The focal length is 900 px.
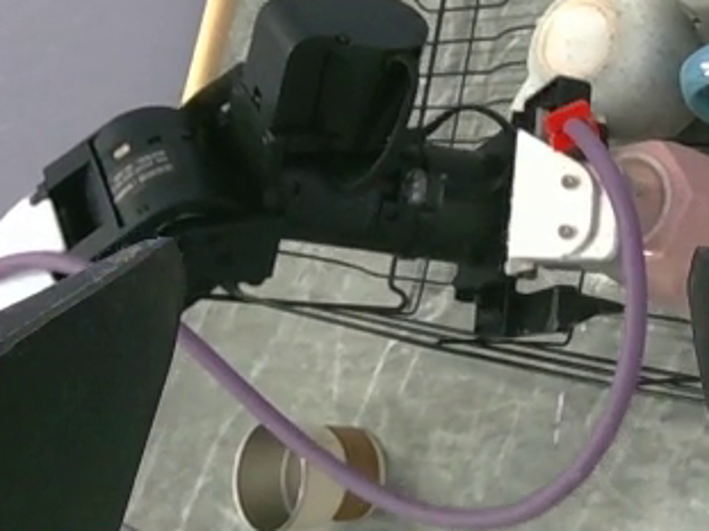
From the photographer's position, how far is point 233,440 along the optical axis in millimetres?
821

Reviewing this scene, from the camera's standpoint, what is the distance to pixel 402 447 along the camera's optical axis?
2.208 ft

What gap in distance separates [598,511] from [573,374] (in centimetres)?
8.2

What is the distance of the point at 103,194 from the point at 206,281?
0.178ft

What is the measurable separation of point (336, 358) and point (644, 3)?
1.291 feet

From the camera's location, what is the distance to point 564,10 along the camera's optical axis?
483mm

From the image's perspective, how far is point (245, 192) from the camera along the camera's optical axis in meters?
0.382

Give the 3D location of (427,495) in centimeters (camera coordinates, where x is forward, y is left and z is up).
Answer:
(64.7, -5.3, -15.9)

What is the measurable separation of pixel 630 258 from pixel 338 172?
0.433 feet

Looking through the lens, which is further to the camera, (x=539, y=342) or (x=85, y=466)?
(x=539, y=342)

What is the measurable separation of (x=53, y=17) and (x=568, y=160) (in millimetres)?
704

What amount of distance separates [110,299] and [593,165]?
25.4 centimetres

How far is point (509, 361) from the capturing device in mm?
596

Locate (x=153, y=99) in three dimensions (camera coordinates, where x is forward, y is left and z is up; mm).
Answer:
(981, 214, 181)

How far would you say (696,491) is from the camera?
501 millimetres

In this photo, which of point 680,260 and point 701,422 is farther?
point 701,422

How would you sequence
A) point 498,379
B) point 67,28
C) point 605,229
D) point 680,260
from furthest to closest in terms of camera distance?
point 67,28 → point 498,379 → point 680,260 → point 605,229

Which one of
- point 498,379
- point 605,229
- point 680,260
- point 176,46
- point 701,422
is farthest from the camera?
point 176,46

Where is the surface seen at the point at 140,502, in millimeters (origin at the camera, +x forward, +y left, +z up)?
(914, 200, -222)

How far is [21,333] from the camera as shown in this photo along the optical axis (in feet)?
0.352

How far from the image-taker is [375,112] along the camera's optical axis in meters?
0.374

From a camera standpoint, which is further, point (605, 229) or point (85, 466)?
point (605, 229)

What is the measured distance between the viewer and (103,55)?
0.939 metres
